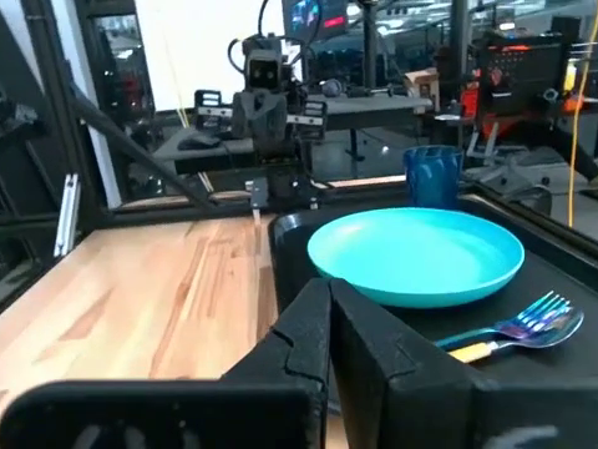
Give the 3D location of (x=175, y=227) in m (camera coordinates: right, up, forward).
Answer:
(-0.225, -0.006, 0.728)

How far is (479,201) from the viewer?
658mm

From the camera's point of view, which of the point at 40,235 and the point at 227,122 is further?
the point at 40,235

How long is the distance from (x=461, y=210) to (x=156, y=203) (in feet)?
1.868

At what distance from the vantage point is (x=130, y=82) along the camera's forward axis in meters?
3.416

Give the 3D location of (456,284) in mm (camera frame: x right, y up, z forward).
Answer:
(174, -67, 449)

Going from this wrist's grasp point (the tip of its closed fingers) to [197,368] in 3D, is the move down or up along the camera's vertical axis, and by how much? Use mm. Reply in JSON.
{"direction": "down", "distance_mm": 112}

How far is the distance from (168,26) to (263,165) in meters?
2.592

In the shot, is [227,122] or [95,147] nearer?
[227,122]

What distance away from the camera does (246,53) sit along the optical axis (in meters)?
0.592

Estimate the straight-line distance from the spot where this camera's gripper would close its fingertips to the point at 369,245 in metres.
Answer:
0.454

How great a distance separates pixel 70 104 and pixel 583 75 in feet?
8.143

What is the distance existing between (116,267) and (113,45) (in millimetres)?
3398

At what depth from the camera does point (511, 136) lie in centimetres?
309.5

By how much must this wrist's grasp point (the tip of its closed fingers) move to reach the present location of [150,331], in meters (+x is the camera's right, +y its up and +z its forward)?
(-0.166, -0.094, 0.314)

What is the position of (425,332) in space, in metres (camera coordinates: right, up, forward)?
(0.119, -0.102, 0.383)

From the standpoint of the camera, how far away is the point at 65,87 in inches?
25.51

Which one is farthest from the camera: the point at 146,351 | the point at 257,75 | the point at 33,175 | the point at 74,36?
the point at 74,36

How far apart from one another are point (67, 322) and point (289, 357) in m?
0.476

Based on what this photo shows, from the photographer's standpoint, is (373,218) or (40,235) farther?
(40,235)

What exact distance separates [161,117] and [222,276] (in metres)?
2.839

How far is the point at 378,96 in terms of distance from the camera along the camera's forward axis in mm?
1299

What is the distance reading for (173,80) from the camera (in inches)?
115.72

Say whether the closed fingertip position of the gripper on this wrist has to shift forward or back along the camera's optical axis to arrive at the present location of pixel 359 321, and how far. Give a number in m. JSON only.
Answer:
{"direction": "back", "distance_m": 0.031}

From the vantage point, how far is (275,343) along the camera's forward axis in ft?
0.223

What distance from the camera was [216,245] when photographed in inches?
24.83

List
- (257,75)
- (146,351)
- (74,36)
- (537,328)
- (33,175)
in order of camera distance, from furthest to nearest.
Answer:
(74,36) > (33,175) > (257,75) > (146,351) > (537,328)
